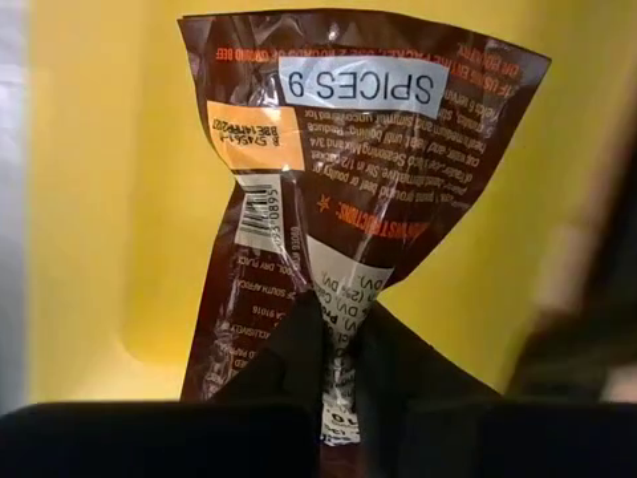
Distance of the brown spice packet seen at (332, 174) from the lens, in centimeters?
8.8 cm
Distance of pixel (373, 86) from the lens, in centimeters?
8.2 cm
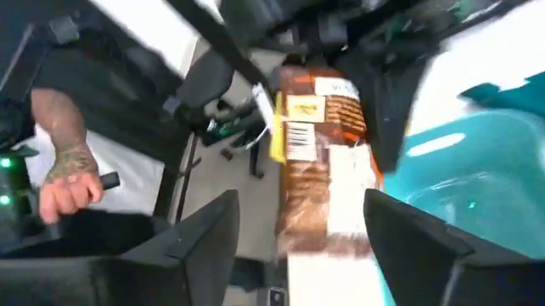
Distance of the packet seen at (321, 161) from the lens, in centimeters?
14.9 cm
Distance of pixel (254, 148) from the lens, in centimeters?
192.2 cm
